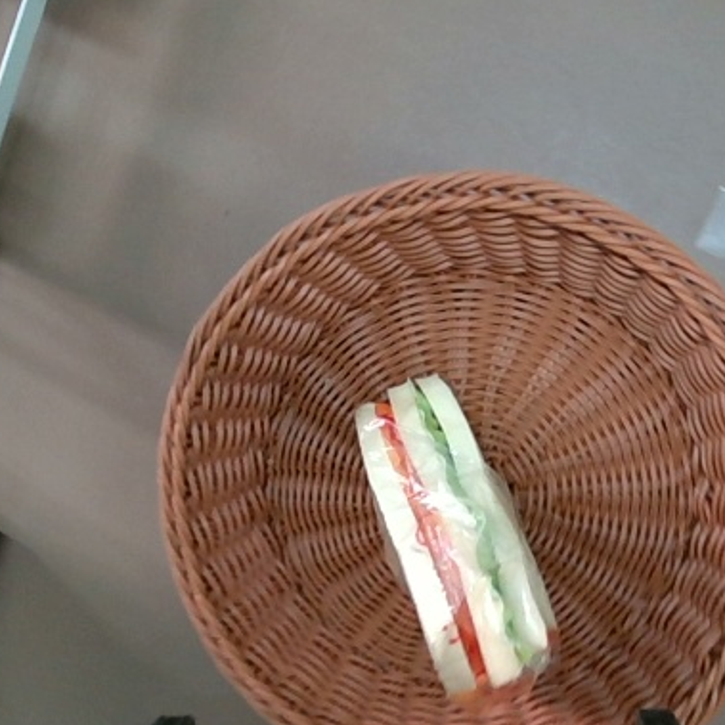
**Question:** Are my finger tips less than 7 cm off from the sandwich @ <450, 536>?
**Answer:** No

